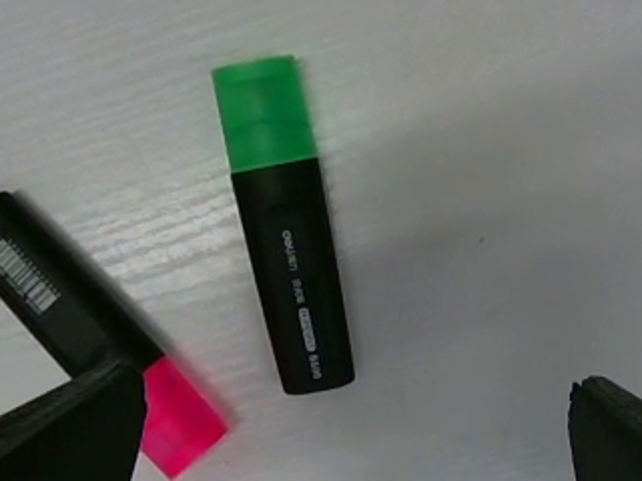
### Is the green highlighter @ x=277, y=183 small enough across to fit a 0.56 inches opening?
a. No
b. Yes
a. No

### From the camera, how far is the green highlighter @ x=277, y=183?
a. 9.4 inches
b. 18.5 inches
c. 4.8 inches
a. 9.4 inches

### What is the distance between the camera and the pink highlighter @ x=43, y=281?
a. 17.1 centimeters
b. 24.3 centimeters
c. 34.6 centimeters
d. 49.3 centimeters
b. 24.3 centimeters

